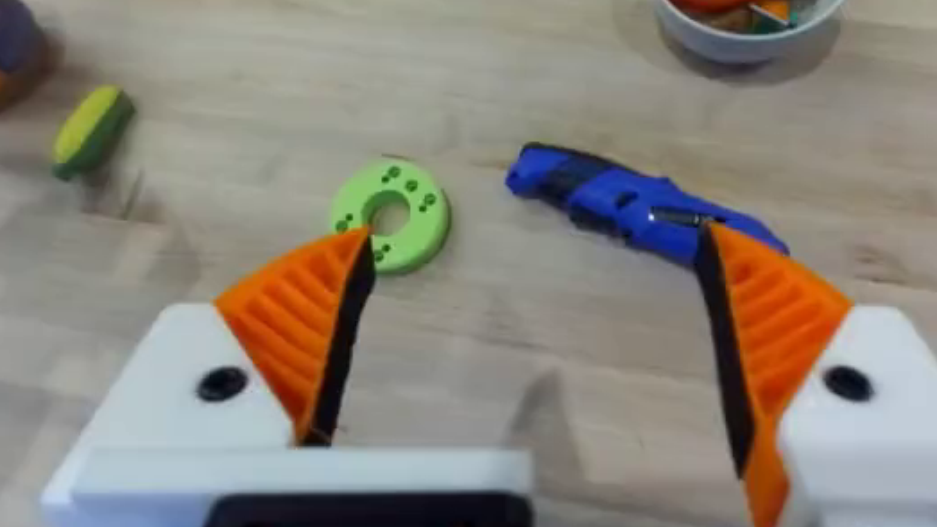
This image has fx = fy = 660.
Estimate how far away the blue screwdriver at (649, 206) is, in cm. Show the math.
True size ≈ 5.4 cm
Edge pixels: (633, 248), (661, 178)
Size in pixels = √((661 − 633)² + (248 − 178)²) = 75 px
Distance = focal length × true size ÷ size in pixels = 660 × 5.4 ÷ 75 = 47.5 cm
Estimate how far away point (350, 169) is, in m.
0.54
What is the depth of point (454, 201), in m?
0.52
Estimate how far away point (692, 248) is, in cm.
44.6
